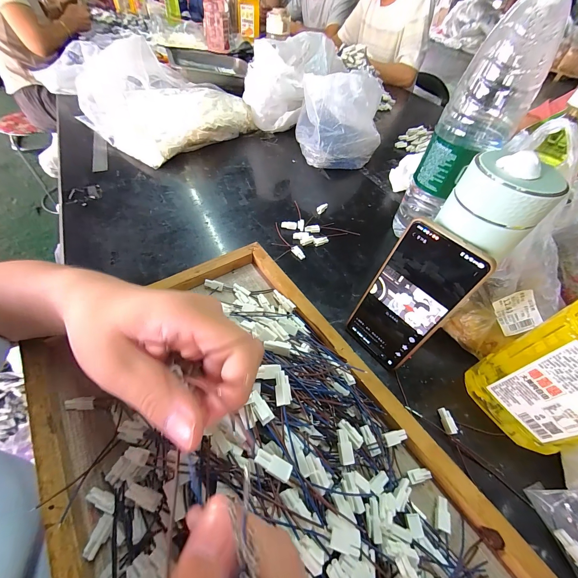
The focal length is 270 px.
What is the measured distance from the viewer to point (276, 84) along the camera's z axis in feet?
1.992

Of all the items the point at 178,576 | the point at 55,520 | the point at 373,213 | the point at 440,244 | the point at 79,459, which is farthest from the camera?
the point at 373,213

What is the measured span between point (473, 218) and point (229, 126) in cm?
61.5

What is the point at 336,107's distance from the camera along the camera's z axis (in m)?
0.569

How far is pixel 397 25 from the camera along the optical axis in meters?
1.225

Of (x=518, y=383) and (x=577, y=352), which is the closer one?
(x=577, y=352)

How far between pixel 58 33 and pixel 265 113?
1.330 meters

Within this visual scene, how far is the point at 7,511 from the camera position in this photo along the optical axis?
0.752 ft

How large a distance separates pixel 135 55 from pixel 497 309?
0.931m

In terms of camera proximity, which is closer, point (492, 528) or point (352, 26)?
point (492, 528)

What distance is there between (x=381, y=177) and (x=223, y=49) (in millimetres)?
1039

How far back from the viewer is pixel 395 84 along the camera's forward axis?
1.115 metres

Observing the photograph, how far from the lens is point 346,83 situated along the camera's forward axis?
55.0cm

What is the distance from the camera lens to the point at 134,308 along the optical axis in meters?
0.144

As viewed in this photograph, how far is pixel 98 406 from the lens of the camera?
270 millimetres

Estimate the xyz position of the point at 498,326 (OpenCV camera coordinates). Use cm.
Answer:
(25.1, 4.5, 32.4)

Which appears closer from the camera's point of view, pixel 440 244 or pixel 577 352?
pixel 577 352

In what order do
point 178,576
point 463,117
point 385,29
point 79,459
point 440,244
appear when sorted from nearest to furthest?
point 178,576
point 79,459
point 463,117
point 440,244
point 385,29

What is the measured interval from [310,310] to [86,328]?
0.242 m

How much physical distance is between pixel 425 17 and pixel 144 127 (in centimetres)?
121.7

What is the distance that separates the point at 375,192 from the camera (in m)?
0.591

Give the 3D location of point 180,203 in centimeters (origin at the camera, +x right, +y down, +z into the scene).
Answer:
(-20.5, -16.1, 50.8)

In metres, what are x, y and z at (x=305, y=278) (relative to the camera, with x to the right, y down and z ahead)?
(0.025, -0.017, 0.414)
